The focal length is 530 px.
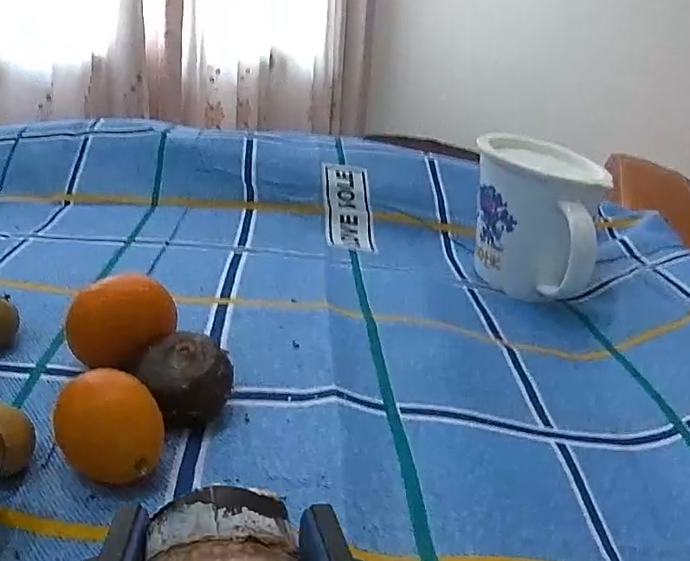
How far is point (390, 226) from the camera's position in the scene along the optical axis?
0.417 metres

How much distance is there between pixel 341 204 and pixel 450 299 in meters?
0.132

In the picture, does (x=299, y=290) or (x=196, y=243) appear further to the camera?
(x=196, y=243)

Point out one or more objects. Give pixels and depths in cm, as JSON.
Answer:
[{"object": "blue checked cloth", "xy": [518, 478], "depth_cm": 18.5}, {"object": "mug", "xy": [531, 218], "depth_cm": 32.9}]

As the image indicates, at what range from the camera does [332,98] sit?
7.553ft

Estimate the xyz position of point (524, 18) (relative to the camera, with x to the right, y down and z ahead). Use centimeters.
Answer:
(86.2, -119.9, 211.7)

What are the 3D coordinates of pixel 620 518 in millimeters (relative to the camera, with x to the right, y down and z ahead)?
(114, 84, 174)

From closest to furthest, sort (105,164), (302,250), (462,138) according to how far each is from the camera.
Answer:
(302,250), (105,164), (462,138)

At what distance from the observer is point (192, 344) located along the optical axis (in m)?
0.194

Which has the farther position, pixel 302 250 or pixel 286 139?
pixel 286 139

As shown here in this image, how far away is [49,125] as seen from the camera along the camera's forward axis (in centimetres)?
44.8

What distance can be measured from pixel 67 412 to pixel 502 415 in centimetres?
17.6

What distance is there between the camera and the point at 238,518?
0.092 metres

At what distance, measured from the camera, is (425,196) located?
1.414 ft

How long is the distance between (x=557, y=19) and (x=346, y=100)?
42.31 inches

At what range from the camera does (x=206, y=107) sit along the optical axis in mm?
1694

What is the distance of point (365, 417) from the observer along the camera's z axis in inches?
7.87

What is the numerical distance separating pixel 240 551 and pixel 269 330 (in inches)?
6.61
